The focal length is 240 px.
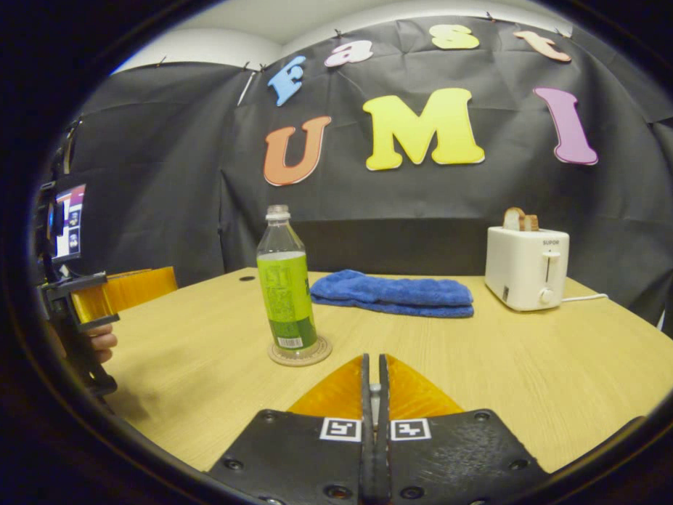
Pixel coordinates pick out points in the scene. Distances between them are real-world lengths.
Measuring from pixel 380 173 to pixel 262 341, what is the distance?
59.8cm

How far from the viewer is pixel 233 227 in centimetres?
101.9

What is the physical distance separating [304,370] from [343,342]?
0.086 metres

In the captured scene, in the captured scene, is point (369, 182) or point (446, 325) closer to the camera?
point (446, 325)

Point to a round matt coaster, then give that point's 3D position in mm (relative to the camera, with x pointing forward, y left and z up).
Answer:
(300,352), at (270, 51, -144)

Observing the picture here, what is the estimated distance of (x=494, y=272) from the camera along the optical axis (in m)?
0.426

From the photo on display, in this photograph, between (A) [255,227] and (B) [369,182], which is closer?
(B) [369,182]

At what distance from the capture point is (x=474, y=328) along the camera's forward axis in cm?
29.9

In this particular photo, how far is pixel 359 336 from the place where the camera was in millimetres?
332

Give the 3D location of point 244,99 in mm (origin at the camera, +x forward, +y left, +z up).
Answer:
(994, 599, 995)

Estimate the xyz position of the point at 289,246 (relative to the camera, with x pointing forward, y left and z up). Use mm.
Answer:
(265, 55, 8)

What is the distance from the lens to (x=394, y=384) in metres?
0.097

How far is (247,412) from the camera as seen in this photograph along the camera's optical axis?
0.165 meters

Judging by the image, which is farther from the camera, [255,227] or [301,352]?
[255,227]

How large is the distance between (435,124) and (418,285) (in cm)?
53.8

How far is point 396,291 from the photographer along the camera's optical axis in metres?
0.421

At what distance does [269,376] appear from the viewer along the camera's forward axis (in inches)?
9.23

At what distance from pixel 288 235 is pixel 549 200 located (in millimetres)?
641
